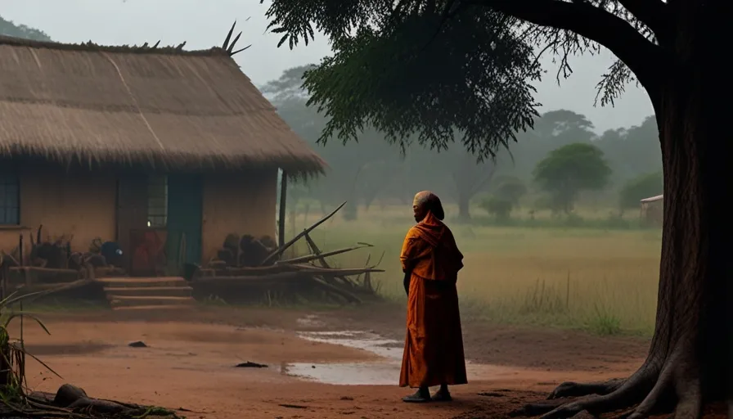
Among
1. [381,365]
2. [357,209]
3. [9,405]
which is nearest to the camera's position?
[9,405]

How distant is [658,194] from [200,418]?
46054 millimetres

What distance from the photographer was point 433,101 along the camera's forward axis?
1321 centimetres

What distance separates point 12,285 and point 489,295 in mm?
8865

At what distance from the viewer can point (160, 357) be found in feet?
40.7

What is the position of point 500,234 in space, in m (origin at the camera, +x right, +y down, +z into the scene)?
(5.74, 1.07, 47.16)

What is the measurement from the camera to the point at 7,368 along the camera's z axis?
270 inches

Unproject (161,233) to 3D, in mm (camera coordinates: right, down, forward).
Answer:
(-3718, 438, 19922)

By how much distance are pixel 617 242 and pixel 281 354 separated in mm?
30136

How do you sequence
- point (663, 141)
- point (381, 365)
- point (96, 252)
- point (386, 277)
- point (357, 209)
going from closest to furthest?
point (663, 141) → point (381, 365) → point (96, 252) → point (386, 277) → point (357, 209)

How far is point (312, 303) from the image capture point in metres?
19.3

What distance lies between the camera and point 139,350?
1290cm

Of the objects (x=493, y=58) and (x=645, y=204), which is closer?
(x=493, y=58)

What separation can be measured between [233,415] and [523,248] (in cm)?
3131

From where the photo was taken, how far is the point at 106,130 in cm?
1958

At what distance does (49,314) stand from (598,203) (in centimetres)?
4598

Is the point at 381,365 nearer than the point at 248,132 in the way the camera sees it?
Yes

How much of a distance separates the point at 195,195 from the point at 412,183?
4779cm

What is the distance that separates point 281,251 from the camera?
1988 centimetres

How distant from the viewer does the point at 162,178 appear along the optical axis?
21062 mm

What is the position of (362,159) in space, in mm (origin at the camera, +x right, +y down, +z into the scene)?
(-216, -2899, 64312)

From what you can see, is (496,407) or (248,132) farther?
(248,132)

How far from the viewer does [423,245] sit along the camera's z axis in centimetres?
861
